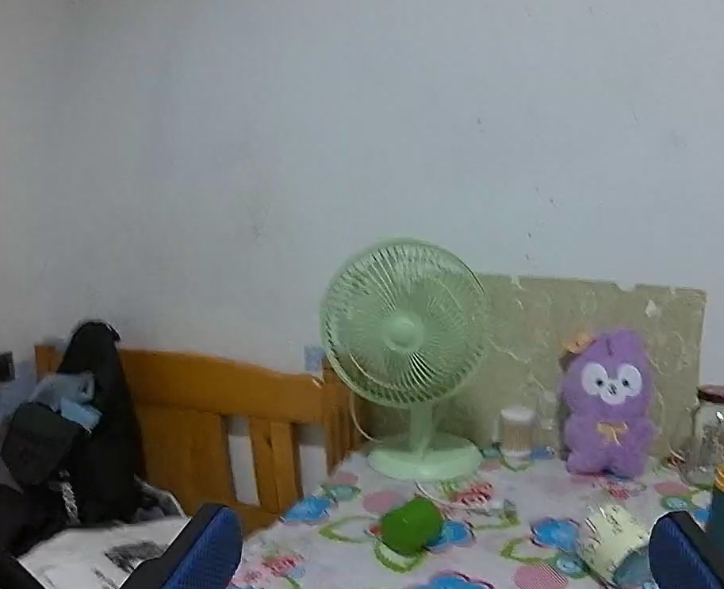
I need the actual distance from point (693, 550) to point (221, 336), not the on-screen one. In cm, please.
95.8 centimetres.
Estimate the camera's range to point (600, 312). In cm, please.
71.7 centimetres.
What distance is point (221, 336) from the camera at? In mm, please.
963 millimetres.
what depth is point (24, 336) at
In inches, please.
47.6 inches.
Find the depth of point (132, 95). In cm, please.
106.3 centimetres.
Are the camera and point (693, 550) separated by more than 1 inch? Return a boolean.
True
